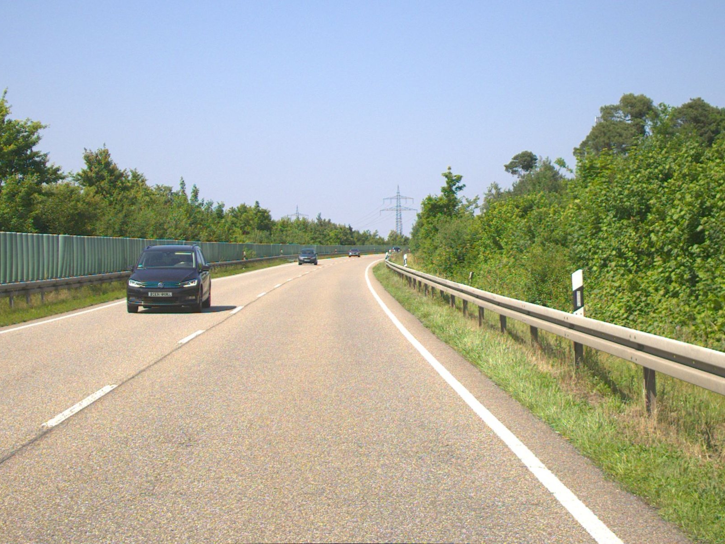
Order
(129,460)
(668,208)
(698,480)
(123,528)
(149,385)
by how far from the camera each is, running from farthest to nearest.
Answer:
(668,208), (149,385), (129,460), (698,480), (123,528)

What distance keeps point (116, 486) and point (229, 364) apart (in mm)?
10407

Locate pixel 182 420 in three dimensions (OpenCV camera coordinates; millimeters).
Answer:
(-1611, 1316, 13909)

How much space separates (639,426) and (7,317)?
2040 centimetres

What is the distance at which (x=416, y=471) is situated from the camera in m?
10.7

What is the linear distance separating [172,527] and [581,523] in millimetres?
2276

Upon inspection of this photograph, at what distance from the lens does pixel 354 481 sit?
10.1 m

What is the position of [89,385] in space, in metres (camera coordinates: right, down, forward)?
(-3.01, 1.25, 17.11)

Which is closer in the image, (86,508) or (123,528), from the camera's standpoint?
(123,528)

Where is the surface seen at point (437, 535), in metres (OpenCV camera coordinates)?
(0.40, 1.40, 8.33)

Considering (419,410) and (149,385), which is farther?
(149,385)

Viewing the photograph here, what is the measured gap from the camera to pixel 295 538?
8.14 meters

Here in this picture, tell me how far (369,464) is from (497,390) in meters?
6.07

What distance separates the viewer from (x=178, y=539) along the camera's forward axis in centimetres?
817

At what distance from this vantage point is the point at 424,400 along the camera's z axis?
1560 cm

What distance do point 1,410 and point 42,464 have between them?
3832 millimetres

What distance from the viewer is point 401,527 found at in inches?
336

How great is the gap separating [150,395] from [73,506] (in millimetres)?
6666

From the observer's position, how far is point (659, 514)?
899cm

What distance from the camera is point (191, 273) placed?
39.0 m

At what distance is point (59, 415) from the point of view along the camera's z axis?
14.0 metres

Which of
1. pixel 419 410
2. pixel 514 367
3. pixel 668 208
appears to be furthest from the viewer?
pixel 668 208

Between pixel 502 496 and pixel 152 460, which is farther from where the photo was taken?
pixel 152 460
